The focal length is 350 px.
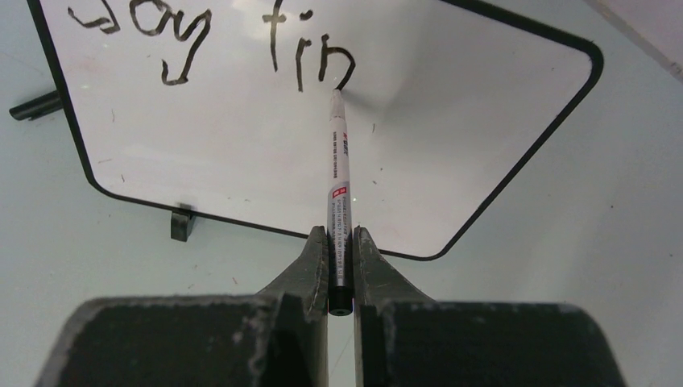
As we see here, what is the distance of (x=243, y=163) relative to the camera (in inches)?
9.63

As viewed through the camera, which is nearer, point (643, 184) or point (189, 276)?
point (189, 276)

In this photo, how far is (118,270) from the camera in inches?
11.42

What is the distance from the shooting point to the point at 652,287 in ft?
1.265

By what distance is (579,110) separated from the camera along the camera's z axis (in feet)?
1.258

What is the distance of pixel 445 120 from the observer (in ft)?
0.692

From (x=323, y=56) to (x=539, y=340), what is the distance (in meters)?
0.181

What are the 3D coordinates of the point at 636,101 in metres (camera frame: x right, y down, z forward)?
(0.340, -0.108, 0.399)

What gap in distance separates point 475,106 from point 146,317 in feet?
0.675

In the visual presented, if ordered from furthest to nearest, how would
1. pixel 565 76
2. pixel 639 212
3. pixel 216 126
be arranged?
pixel 639 212 > pixel 216 126 > pixel 565 76

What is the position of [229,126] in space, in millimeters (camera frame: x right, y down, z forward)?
(-75, -44, 224)

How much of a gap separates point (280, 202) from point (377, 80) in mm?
125

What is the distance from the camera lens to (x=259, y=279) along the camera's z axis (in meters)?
0.310

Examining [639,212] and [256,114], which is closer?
[256,114]

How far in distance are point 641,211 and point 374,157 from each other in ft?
1.173

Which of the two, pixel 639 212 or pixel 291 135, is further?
pixel 639 212

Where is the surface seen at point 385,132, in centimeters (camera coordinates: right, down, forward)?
(2.6, -3.9, 22.0)

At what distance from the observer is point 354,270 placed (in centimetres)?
9.6

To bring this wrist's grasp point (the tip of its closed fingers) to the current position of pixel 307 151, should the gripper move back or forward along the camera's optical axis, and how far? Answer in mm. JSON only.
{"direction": "forward", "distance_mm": 84}

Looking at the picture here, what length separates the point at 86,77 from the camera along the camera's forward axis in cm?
20.4

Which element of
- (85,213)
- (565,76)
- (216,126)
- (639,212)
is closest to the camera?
(565,76)

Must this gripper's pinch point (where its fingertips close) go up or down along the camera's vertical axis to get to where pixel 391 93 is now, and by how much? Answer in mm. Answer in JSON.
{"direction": "up", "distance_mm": 76}

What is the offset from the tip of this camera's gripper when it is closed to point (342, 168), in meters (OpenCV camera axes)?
(0.000, -0.029, 0.005)

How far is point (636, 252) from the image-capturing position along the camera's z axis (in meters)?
0.385

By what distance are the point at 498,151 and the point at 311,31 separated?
0.459 ft

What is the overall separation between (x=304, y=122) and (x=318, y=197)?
0.067m

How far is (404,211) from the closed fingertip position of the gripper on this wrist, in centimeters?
13.1
